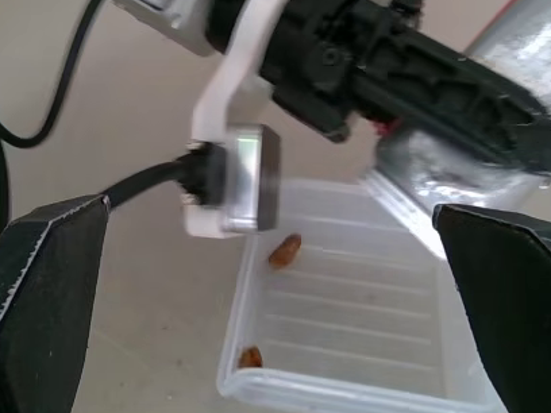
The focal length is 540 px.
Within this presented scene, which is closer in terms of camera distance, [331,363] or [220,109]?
[220,109]

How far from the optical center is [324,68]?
179 millimetres

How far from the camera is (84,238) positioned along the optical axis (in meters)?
0.086

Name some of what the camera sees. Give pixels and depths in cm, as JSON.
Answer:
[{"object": "box", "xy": [343, 313], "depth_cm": 27.7}]

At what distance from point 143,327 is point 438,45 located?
0.190m

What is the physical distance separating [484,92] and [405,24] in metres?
0.036

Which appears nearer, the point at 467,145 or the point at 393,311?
the point at 467,145

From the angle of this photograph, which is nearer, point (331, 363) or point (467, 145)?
point (467, 145)

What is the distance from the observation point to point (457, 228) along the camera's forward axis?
0.100 metres

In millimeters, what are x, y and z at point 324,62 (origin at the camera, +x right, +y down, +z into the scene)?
(16, -49, 178)

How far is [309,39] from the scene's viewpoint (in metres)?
0.178

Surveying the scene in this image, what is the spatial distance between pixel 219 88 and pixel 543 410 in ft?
0.444

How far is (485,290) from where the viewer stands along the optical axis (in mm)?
90

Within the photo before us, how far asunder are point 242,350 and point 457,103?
0.156 meters

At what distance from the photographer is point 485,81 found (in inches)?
6.58

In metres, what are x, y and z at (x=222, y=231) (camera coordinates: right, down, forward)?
(-0.019, 0.008, 0.185)

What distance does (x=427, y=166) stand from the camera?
18.2 cm

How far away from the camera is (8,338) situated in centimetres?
5.9
